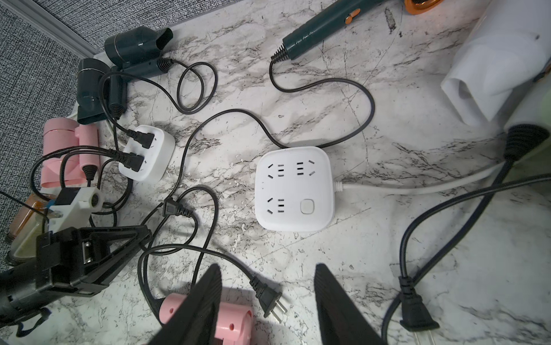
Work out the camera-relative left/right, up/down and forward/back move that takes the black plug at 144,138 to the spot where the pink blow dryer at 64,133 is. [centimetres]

25.1 to the left; 2.4 up; 9.6 forward

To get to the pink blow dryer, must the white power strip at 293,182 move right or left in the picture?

left

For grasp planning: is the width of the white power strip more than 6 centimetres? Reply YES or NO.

YES

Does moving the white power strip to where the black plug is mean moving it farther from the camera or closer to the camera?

farther

